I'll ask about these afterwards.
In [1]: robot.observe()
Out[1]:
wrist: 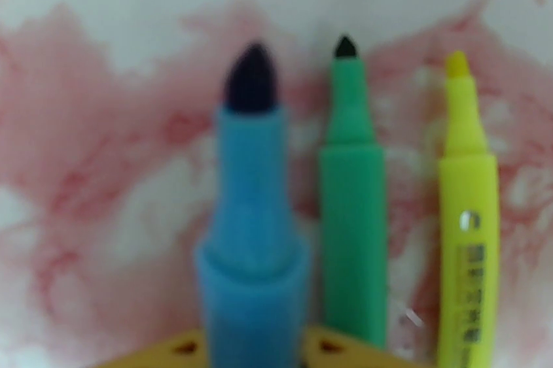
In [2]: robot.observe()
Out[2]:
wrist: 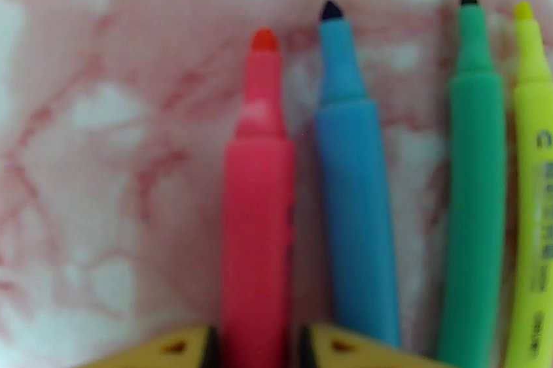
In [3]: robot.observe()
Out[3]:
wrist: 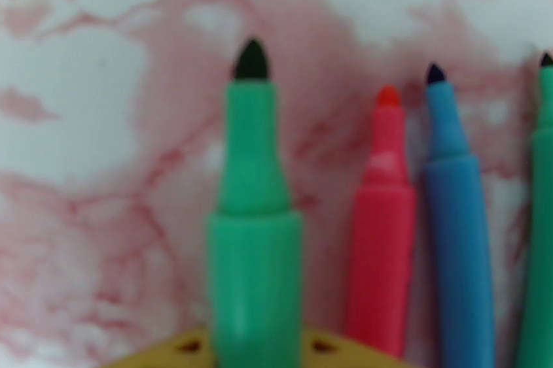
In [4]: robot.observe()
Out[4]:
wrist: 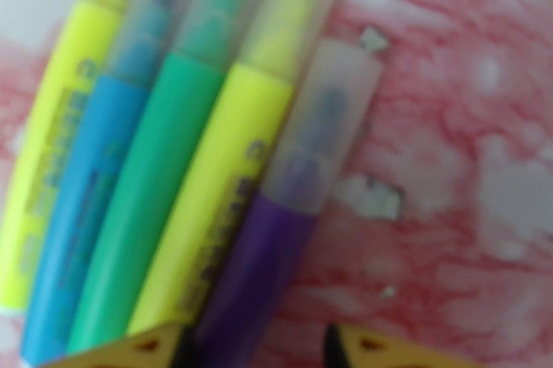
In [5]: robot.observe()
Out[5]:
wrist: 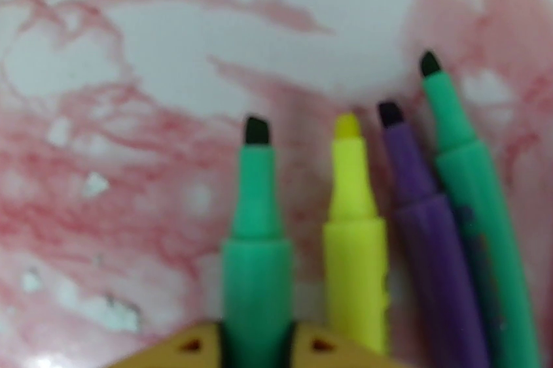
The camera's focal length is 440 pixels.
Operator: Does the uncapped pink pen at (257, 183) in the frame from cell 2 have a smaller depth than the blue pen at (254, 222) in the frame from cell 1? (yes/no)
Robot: no
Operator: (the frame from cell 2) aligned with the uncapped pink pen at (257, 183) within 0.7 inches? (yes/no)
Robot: no
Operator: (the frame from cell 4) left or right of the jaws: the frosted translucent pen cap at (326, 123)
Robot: right
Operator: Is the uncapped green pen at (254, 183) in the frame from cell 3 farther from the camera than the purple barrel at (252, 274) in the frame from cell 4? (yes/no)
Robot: no
